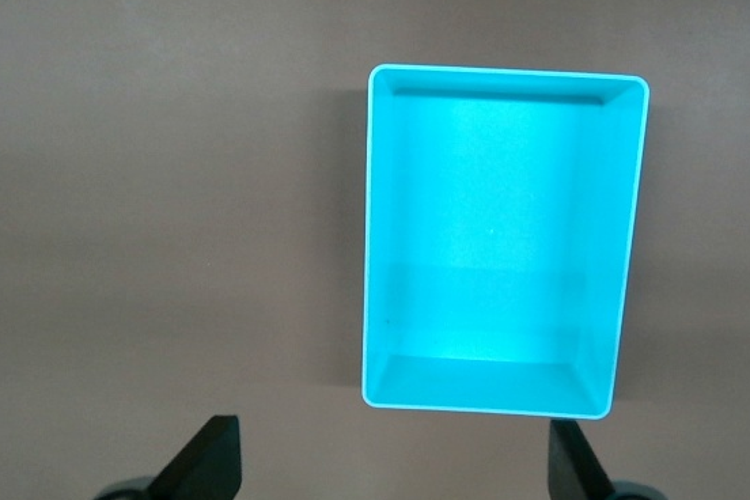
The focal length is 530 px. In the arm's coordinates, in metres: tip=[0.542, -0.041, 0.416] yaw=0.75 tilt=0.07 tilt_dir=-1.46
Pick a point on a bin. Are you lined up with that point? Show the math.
Bin: at (621, 250)
Going straight down, the gripper lands at: (435, 228)
Error right in the picture ≈ 0.169 m
Error up in the picture ≈ -0.009 m
Picture right, in the arm's axes = (cos(yaw), sin(yaw)) = (cos(0.75), sin(0.75)) = (0.732, 0.682)
Picture up, in the arm's axes = (-sin(yaw), cos(yaw)) = (-0.682, 0.732)
Move = error right · picture right + error up · picture up = 0.169 · (0.732, 0.682) + (-0.009) · (-0.682, 0.732) = (0.130, 0.109) m
Target = tip + move = (0.542, -0.041) + (0.130, 0.109) = (0.672, 0.068) m
Distance to move = √(0.130² + 0.109²) = 0.170 m
Lined up (within 0.02 m)? 0.170 ≥ 0.02, so no
